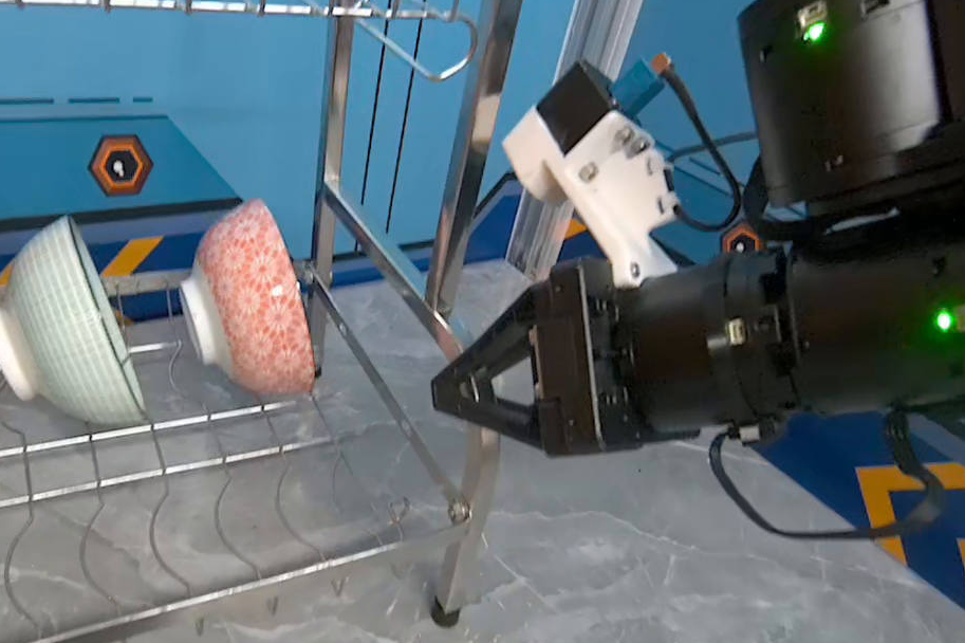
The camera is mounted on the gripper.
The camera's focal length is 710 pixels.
(1) Seen through the front of a slide of this image, which side holds the reddish-outside bowl at (245,260), left or right?
1) left 2) right
Solution: 1
(2) If the camera had to face away from the reddish-outside bowl at (245,260), which way would it rotate, right or left?
1) left 2) right
Solution: 2
